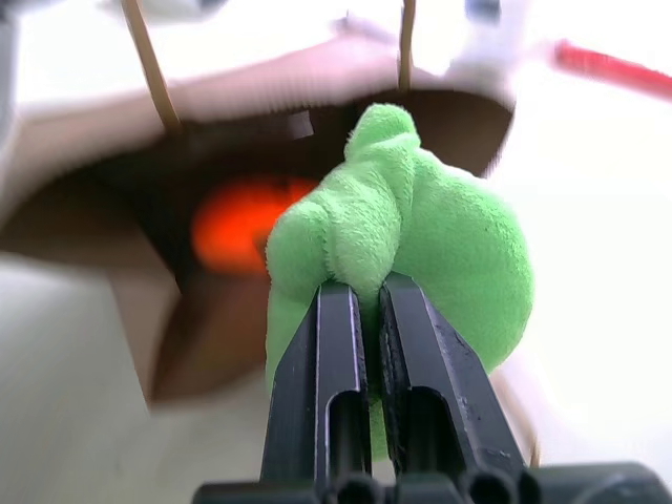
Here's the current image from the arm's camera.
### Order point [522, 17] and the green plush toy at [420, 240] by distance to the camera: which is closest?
green plush toy at [420, 240]

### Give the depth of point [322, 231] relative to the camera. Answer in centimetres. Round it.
9

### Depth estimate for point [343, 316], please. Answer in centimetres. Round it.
8

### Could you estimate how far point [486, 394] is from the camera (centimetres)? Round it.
6

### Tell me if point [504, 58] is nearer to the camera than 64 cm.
Yes.

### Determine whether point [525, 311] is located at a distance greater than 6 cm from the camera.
Yes.

